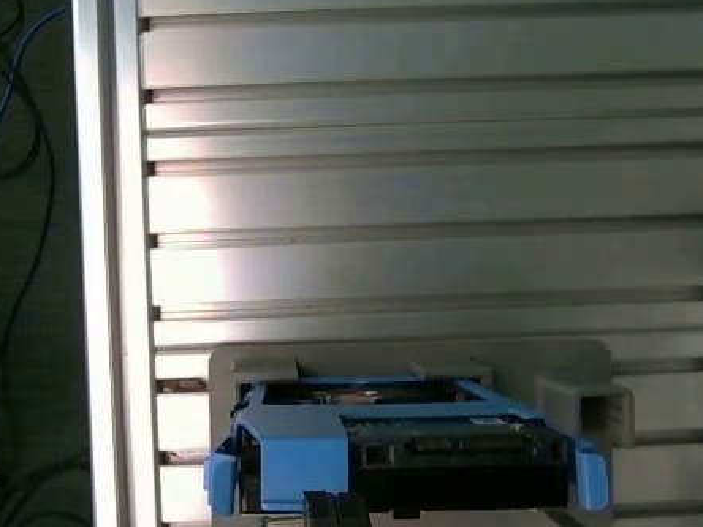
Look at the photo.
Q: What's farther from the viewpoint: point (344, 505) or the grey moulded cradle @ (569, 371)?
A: The grey moulded cradle @ (569, 371).
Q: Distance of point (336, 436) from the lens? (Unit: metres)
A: 0.188m.
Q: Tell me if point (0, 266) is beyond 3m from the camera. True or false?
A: False.
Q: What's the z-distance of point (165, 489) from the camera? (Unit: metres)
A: 0.332m.
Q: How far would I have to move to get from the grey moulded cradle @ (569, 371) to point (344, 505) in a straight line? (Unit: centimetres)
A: 23.9cm.
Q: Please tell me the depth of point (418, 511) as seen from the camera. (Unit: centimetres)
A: 18.9cm.
